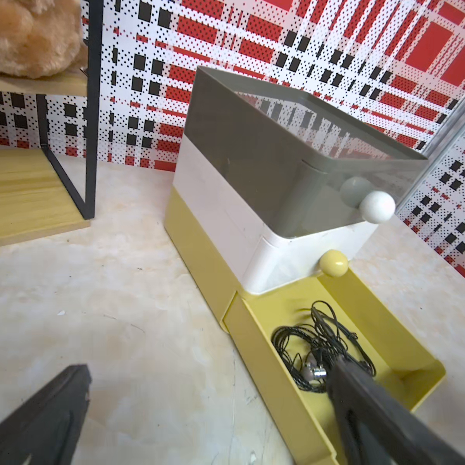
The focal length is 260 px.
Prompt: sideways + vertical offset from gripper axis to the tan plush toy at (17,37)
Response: left: 13.3 cm / up: 11.8 cm

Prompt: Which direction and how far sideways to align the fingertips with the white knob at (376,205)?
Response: right: 14.9 cm

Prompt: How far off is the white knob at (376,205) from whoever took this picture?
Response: 23.2 cm

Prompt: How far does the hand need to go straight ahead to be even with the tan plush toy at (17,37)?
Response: 15.6 cm

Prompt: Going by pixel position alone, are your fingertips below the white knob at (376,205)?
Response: yes

